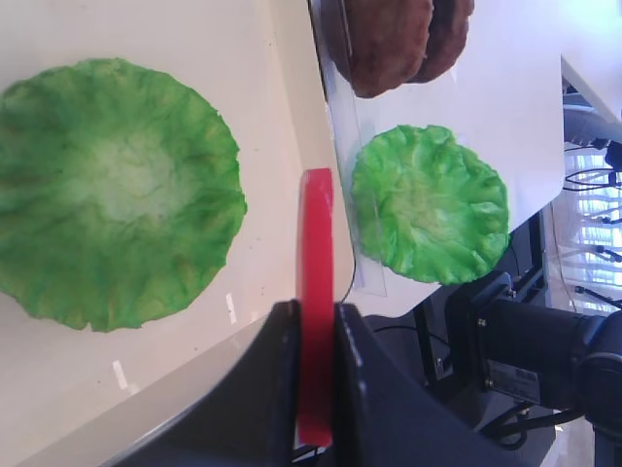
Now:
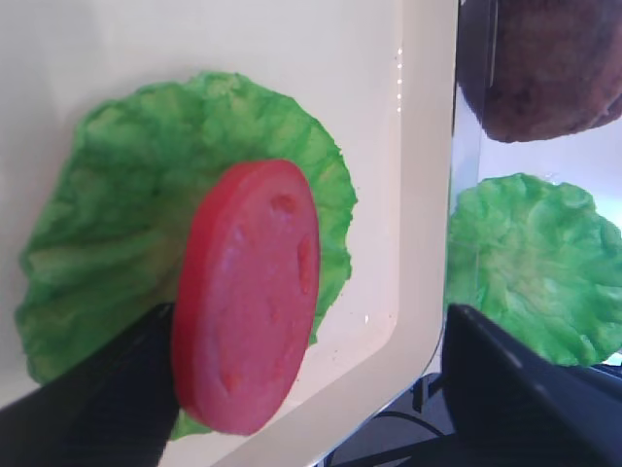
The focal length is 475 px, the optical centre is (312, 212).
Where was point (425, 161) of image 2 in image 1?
[310, 123]
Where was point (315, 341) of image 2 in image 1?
[224, 264]
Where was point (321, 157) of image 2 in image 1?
[201, 117]
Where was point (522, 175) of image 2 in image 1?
[400, 126]
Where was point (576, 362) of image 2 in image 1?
[475, 276]
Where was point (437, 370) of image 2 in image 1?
[375, 310]
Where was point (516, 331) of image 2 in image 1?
[427, 261]
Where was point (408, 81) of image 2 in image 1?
[284, 61]
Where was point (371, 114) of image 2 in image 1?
[256, 89]
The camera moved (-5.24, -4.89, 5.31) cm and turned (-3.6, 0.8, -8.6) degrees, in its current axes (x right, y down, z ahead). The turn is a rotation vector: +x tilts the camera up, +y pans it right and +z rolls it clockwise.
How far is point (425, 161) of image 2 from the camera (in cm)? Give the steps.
Match in image 1: (310, 123)
Lens distortion: small
Without the rotation = (310, 123) rotated by (3.6, -0.8, 8.6) degrees = (319, 92)
Parallax in x = 319 - 425 = -106 px
Pixels from centre = 319 - 312 = 7 px
Depth = (focal length * move right - pixels from centre * move ahead) / parallax = (475 * (-5.24) - 7 * 5.31) / (-106) = (-2489 - 37.17) / (-106) = -2526.17 / (-106) = 23.8 cm
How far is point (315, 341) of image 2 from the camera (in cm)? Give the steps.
Match in image 1: (224, 264)
Lens distortion: small
Without the rotation = (224, 264) rotated by (3.6, -0.8, 8.6) degrees = (213, 220)
Parallax in y = 220 - 341 = -121 px
Pixels from centre = 220 - 212 = 8 px
Depth = (focal length * move down - pixels from centre * move ahead) / parallax = (475 * (-4.89) - 8 * 5.31) / (-121) = (-2322.75 - 42.48) / (-121) = -2365.23 / (-121) = 19.5 cm
